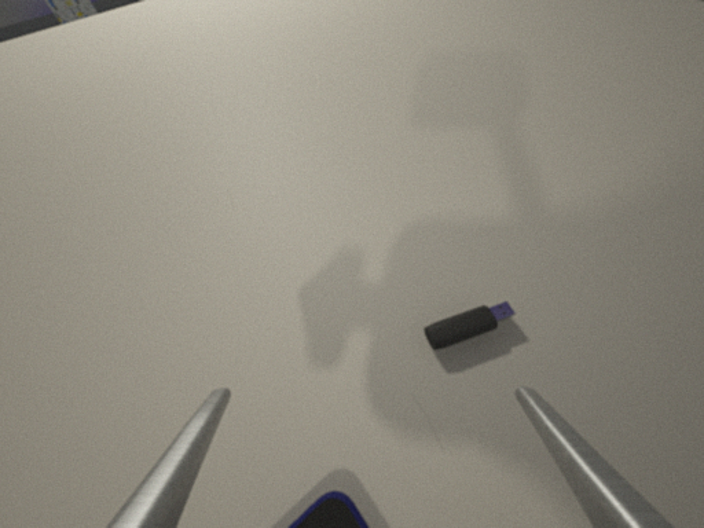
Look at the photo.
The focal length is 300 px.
please estimate depth for the spot at pixel (393, 457)
A: 5 inches
B: 3 inches
A
Work out how far the plug located at (466, 325) is from the camera's viewpoint.
A: 6 inches
B: 4 inches
A
Which is the more distant of the spot at pixel (352, 392) and the spot at pixel (118, 106)?
A: the spot at pixel (352, 392)
B: the spot at pixel (118, 106)
B
Estimate the real-world distance between the spot at pixel (204, 62) and the spot at pixel (138, 73).
A: 5 inches
B: 1 inch
C: 3 inches
D: 2 inches
C
what is distance of the spot at pixel (435, 399) to the camera
A: 3 inches
B: 6 inches
C: 2 inches
D: 4 inches
B
Could you estimate how far the spot at pixel (204, 62) is from the camera?
A: 15 inches
B: 22 inches
A
